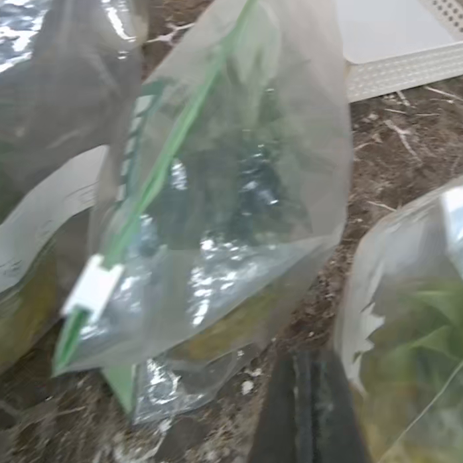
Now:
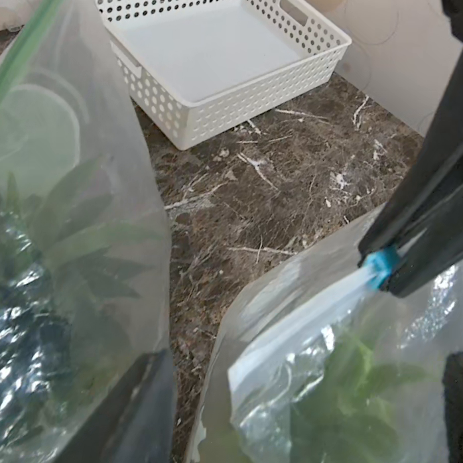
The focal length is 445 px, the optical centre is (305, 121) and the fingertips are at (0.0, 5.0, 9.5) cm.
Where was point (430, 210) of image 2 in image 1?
out of view
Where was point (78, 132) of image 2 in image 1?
[280, 48]
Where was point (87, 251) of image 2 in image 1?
[295, 133]
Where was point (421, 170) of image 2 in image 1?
out of view
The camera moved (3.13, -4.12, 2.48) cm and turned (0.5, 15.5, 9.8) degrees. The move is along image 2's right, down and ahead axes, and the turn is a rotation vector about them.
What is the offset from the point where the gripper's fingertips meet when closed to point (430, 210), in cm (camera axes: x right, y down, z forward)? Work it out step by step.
Match in image 1: out of view, so can't triangulate
Estimated depth ≈ 15.0 cm
Right of the camera ≈ 4.2 cm
Down from the camera ≈ 2.8 cm
Offset = (right, down, depth) − fingertips = (4.2, 2.8, 15.0) − (0.0, 5.0, 9.5) = (4.2, -2.2, 5.5) cm
Would closing now pinch that exact spot? no
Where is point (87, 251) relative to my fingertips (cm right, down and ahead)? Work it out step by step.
Match in image 1: (295, 133)
Lens distortion: small
Corrected for the turn = (295, 133) rotated by (-0.5, -15.5, -9.8) degrees = (174, 150)
Disparity in y = 150 − 251 = -101 px
Pixels from centre = 150 − 121 = 29 px
Depth = (focal length × move down − pixels from centre × move ahead) / disparity = (445 × (-4.12) − 29 × 2.48) / (-101) = (-1833.4 − 71.92) / (-101) = -1905.32 / (-101) = 18.9 cm
Right of the camera ≈ -9.2 cm
Down from the camera ≈ 5.2 cm
Offset = (right, down, depth) − fingertips = (-9.2, 5.2, 18.9) − (0.0, 5.0, 9.5) = (-9.2, 0.2, 9.4) cm
Would closing now pinch that exact spot? no
